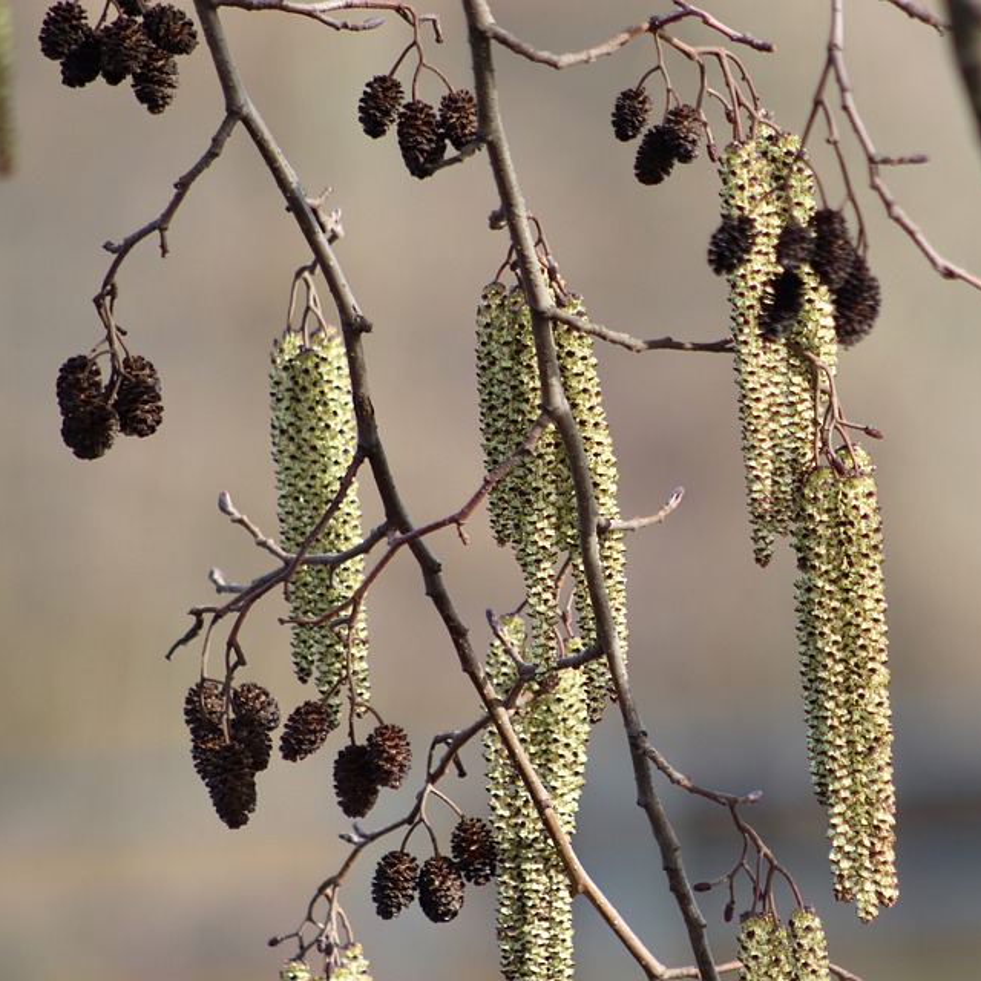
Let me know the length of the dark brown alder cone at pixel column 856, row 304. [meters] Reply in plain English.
Looks like 0.015 meters.

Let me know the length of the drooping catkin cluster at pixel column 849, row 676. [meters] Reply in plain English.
Looks like 0.077 meters.

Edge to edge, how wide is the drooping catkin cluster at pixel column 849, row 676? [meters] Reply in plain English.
0.014 meters

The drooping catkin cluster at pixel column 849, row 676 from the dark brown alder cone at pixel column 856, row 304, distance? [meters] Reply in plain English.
Looks like 0.062 meters.

